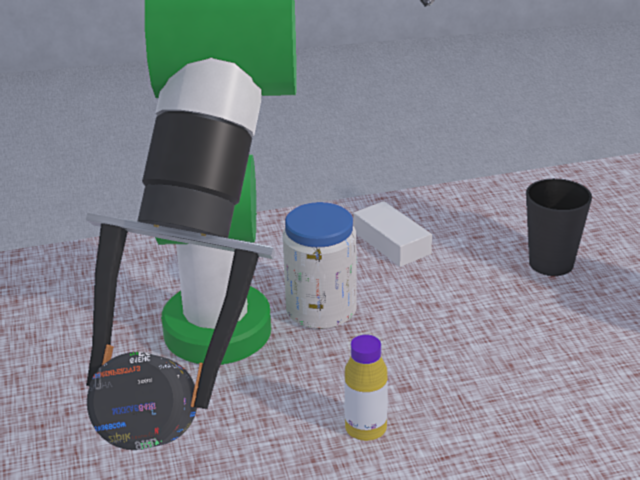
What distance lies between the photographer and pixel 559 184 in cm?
136.6

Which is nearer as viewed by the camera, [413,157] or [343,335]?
[343,335]

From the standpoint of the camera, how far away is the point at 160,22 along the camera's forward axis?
0.772 metres

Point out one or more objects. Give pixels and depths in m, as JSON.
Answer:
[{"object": "box", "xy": [392, 233], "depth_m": 1.398}]

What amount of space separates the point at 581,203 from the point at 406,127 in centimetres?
189.6

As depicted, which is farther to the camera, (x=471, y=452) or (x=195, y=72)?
(x=471, y=452)

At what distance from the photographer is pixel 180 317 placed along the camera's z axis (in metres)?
1.253

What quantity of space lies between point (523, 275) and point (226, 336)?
26.40 inches

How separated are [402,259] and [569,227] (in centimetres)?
20.7

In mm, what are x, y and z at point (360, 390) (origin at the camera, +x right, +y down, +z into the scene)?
(40, 147, 1094)

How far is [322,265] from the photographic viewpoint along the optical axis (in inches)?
48.51

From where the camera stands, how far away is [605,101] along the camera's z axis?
3342 mm

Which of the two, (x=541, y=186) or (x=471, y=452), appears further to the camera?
(x=541, y=186)

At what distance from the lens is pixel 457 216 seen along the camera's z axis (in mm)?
1487

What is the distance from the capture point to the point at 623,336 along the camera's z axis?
49.71 inches

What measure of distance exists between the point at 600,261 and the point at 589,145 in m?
1.792

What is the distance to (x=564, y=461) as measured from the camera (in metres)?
1.098

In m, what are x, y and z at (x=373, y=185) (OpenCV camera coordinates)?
(0.141, -0.144, 2.952)
